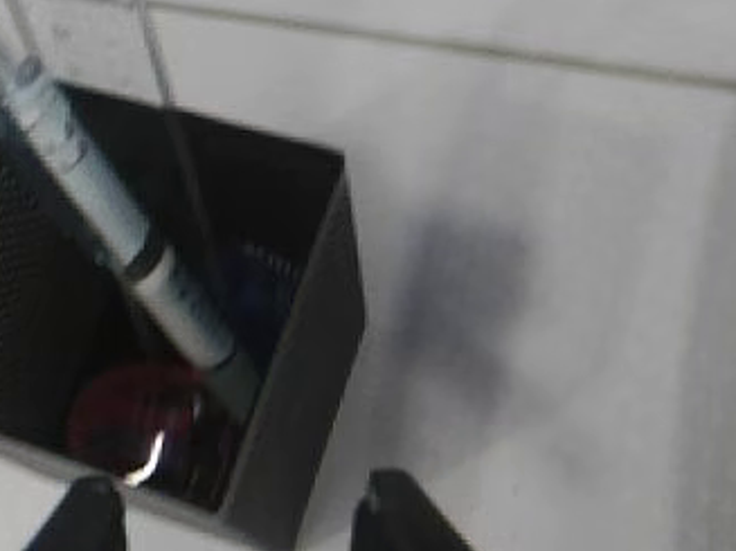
> Exercise: find the lateral displacement from the fingertips to the slim translucent pen seen at (91, 192). Answer in centimetres. Reply in plain English.
It's 2.5 cm to the left.
> How much does the wrist need to advance for the fingertips to be even with the slim translucent pen seen at (91, 192), in centimetres? Reply in plain English.
I'd say 9.8 cm.
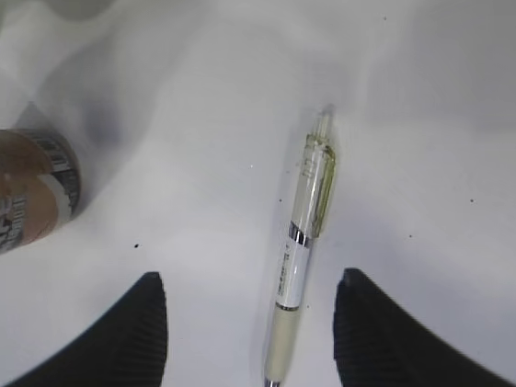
> Exercise: find the lateral displacement from the fingertips to the coffee bottle seen at (10, 206). Answer in centimetres. Reply in plain English.
It's 9.5 cm to the left.
> How much does the wrist need to advance for the fingertips to be even with the coffee bottle seen at (10, 206), in centimetres? Reply in plain English.
I'd say 6.9 cm.
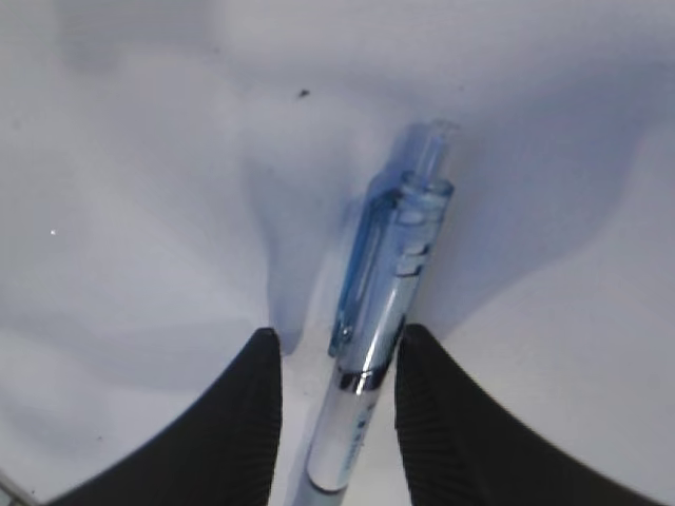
> Exercise: find the lateral displacement from the fingertips to the blue-clipped pen seen at (382, 305). Answer in centimetres. Reply in plain English.
It's 1.0 cm to the right.
